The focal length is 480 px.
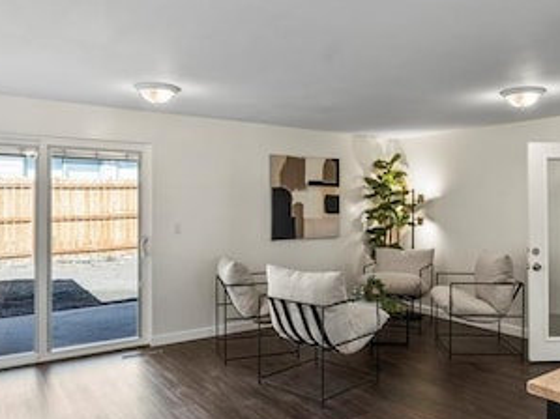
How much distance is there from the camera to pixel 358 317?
12.0ft

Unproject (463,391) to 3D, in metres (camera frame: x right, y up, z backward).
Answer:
(1.43, -1.41, -3.52)

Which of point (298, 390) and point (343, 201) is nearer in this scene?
point (298, 390)

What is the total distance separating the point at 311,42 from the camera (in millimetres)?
2751

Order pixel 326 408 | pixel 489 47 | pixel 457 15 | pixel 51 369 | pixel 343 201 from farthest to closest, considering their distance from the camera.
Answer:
1. pixel 343 201
2. pixel 51 369
3. pixel 326 408
4. pixel 489 47
5. pixel 457 15

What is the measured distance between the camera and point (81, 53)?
313 cm

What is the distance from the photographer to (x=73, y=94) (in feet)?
14.1

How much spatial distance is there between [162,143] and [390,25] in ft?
10.4

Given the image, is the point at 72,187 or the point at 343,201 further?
the point at 343,201

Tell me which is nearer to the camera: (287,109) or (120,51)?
(120,51)

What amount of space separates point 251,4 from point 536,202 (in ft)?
10.6

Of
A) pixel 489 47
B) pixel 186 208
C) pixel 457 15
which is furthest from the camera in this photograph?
pixel 186 208

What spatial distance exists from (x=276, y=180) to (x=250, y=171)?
351 mm

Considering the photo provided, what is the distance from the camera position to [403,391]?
11.7 ft

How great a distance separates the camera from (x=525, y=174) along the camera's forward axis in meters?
4.97

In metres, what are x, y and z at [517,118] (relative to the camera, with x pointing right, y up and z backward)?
(2.59, 0.98, -4.91)

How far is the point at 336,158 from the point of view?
6180 millimetres

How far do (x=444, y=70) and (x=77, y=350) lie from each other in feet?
13.5

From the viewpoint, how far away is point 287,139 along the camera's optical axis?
19.1 feet

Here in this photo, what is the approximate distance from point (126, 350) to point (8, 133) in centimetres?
224

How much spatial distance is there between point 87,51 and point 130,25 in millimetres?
622

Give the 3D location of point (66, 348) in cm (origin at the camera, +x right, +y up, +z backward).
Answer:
(-196, -131, -472)

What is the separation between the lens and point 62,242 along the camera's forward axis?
186 inches
